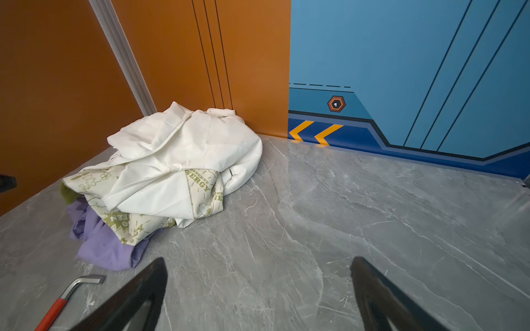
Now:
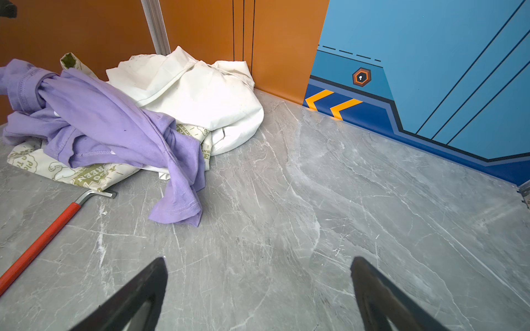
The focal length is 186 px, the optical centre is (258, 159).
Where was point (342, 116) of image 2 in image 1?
[327, 142]
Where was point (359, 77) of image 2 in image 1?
[334, 104]
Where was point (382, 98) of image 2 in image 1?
[361, 119]
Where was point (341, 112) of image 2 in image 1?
[326, 138]
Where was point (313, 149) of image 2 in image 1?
[303, 183]
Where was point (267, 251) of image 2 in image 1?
[269, 316]
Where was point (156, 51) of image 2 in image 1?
[144, 114]
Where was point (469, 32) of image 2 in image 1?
[423, 49]
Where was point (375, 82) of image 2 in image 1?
[350, 106]
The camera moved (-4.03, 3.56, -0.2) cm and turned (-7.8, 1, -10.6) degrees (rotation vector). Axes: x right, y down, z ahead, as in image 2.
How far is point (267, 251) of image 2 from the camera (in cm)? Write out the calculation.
Match in image 1: (269, 316)
Lens distortion: small, but non-square pixels can throw off triangulation
Depth: about 29.6 cm
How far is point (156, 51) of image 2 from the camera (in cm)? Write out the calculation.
Match in image 1: (144, 114)
Lens distortion: small, but non-square pixels can throw off triangulation
Depth: about 76.4 cm
